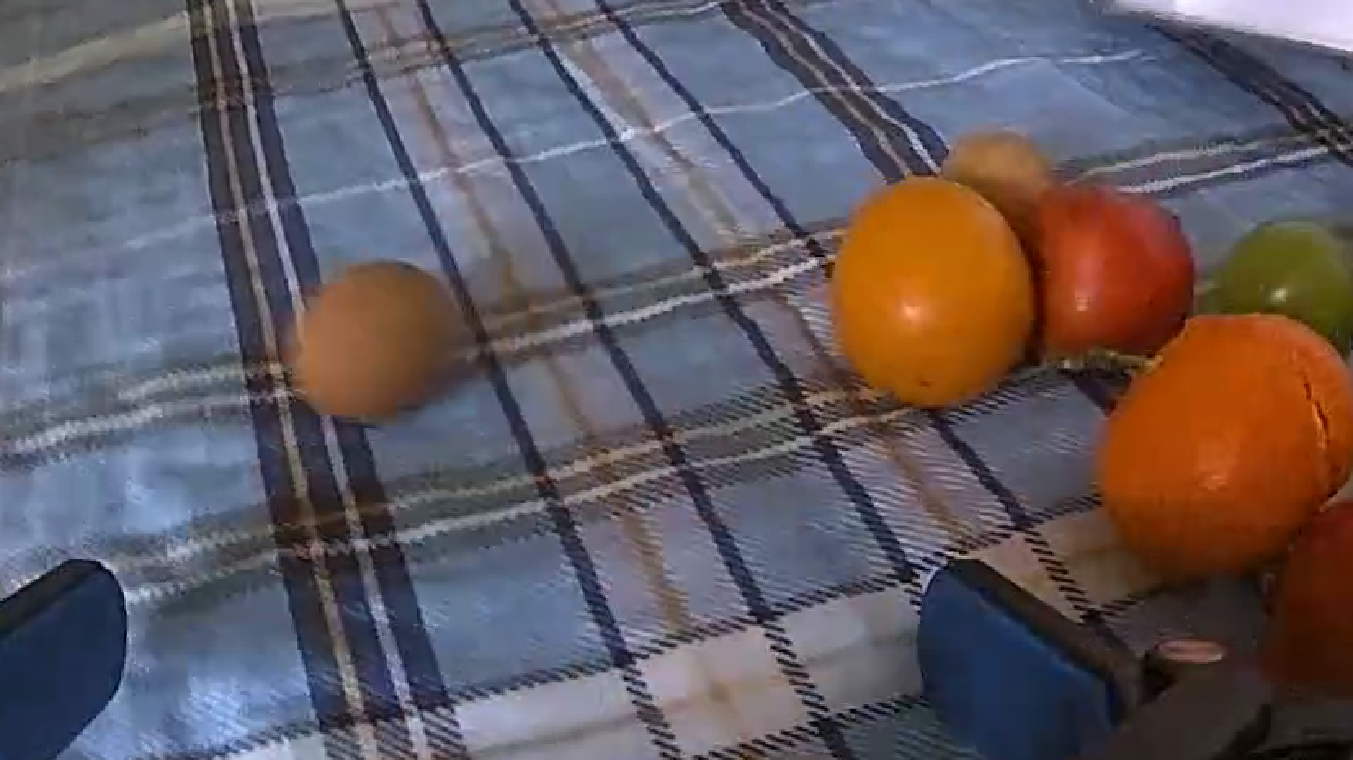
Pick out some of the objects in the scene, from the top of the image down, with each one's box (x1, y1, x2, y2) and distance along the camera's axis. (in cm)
1. orange fruit: [830, 177, 1034, 407]; 17.2 cm
2. red fruit: [1034, 186, 1196, 361]; 17.1 cm
3. brown egg: [286, 260, 462, 423]; 18.2 cm

